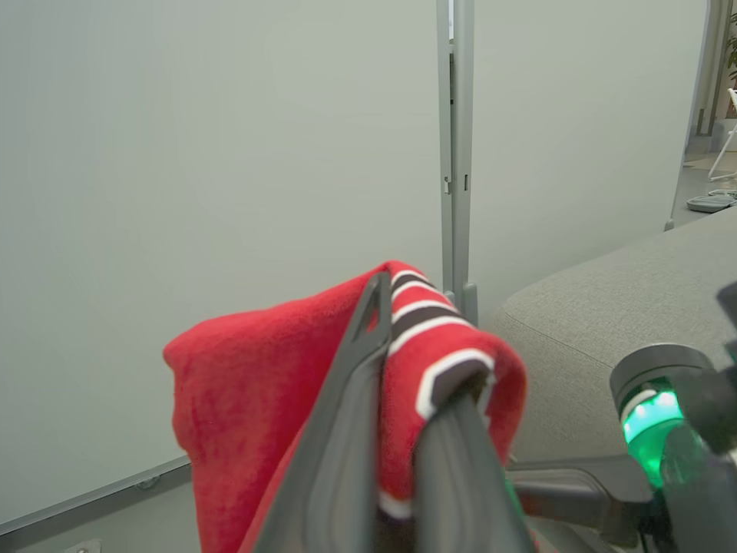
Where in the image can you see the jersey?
(252, 384)

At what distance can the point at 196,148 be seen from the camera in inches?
21.36

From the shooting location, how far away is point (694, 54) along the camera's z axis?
1.045 meters

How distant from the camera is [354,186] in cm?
67.7

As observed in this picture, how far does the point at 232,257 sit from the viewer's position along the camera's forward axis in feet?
2.026

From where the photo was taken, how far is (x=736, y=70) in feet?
10.430

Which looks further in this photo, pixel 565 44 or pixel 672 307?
pixel 565 44

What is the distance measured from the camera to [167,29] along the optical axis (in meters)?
0.479

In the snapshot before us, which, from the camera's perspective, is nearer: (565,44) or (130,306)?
(130,306)

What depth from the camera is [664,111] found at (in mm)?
1058

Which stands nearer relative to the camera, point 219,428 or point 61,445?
point 219,428

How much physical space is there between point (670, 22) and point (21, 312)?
1.579 meters

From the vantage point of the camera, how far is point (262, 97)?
561mm

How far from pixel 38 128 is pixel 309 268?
41.6 centimetres

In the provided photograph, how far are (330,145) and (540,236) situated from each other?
62.4cm

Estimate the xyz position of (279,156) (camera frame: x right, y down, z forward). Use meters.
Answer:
(-0.141, -0.193, 0.600)

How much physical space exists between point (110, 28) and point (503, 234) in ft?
2.675

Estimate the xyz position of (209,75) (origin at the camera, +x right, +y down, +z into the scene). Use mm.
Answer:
(-222, -282, 519)

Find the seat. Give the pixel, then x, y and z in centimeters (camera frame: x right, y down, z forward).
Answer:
(659, 307), at (39.2, 4.2, 48.5)
